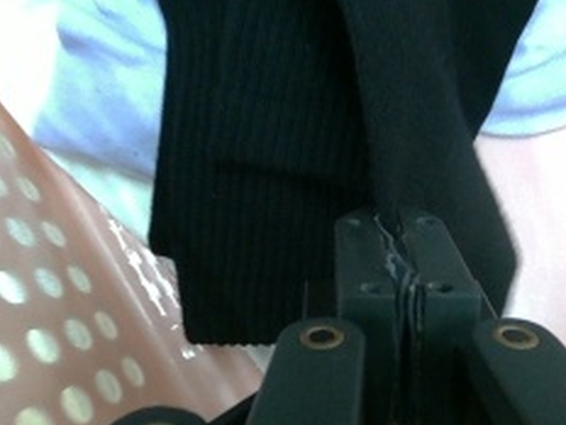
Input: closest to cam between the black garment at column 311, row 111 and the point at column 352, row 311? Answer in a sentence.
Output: Of the point at column 352, row 311 and the black garment at column 311, row 111, the one nearer the lens is the point at column 352, row 311.
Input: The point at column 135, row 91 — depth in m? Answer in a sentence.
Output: The camera is separated from the point at column 135, row 91 by 0.163 metres.
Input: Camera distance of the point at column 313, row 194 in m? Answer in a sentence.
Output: The point at column 313, row 194 lies at roughly 0.143 metres from the camera.
